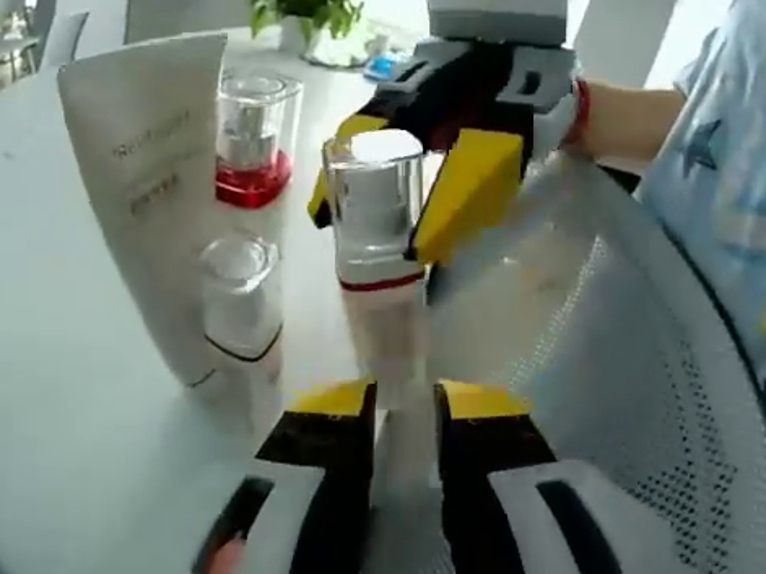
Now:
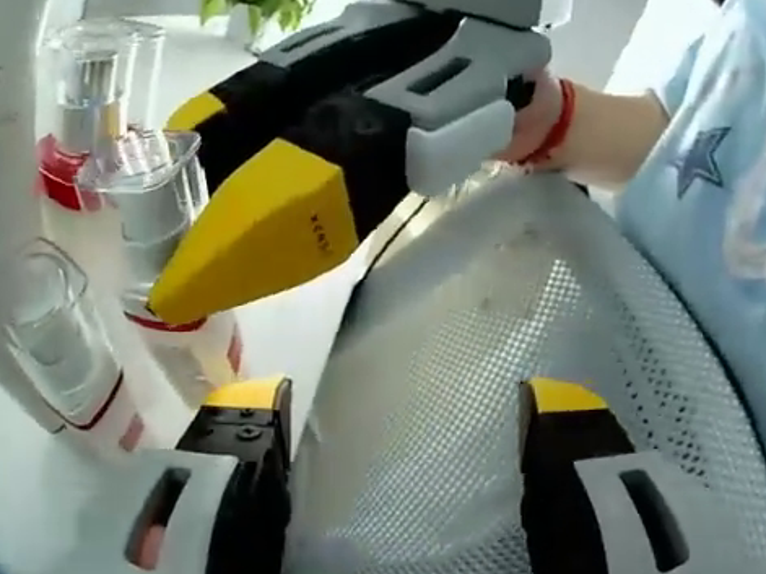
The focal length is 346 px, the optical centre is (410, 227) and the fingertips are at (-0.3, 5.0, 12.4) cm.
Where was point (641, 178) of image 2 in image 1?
[659, 160]
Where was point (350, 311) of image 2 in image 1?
[431, 289]
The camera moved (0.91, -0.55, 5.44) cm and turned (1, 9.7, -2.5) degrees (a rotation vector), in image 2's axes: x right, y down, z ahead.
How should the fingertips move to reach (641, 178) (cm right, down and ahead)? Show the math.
Match in image 1: (659, 160)
Lens distortion: too large to triangulate
Depth by eye ~ 14.6 cm
Right of the camera ~ 11.8 cm
Down from the camera ~ -2.5 cm
Offset = (right, down, depth) - fingertips = (11.8, -2.5, 14.6) - (-0.3, 5.0, 12.4) = (12.1, -7.5, 2.2) cm
Between the fingers? no
